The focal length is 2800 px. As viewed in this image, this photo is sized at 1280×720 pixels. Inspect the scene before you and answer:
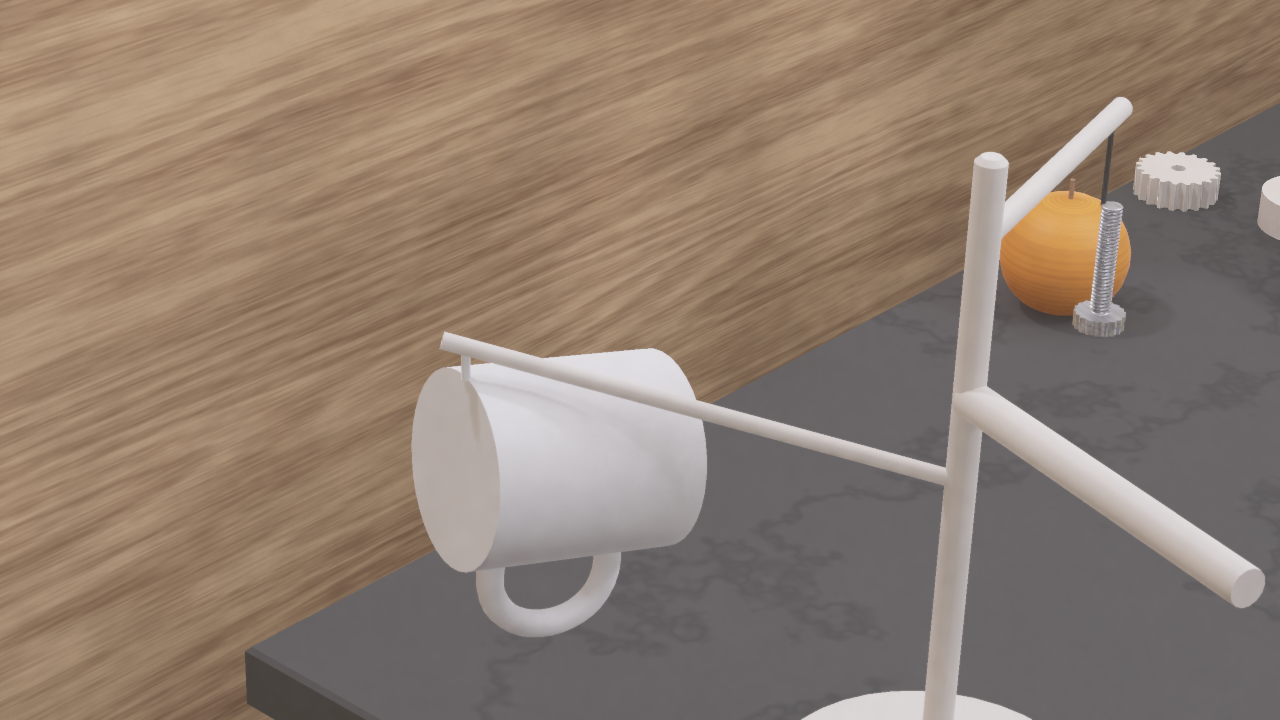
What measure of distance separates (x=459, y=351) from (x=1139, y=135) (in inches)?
42.85

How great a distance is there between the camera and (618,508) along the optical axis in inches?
37.73

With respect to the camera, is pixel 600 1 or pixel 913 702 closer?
pixel 913 702

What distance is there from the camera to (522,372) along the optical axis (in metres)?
0.96

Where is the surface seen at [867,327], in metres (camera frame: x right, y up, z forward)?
(0.112, 0.016, 1.383)

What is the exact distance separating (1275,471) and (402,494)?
0.45m

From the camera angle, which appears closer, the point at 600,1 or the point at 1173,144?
the point at 600,1

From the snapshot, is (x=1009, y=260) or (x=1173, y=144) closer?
(x=1009, y=260)

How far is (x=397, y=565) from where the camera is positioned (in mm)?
1465

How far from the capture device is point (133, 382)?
1.27 meters

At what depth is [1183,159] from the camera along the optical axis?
154.5cm

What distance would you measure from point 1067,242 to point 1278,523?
0.666 ft

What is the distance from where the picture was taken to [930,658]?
3.264 ft

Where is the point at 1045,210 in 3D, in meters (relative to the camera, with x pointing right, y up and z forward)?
(0.199, 0.074, 1.376)

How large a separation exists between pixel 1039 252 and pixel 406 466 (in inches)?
13.46

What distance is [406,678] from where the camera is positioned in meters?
1.10

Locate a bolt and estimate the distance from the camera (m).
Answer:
(1100,306), 1.032 m

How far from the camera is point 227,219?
128.6 cm
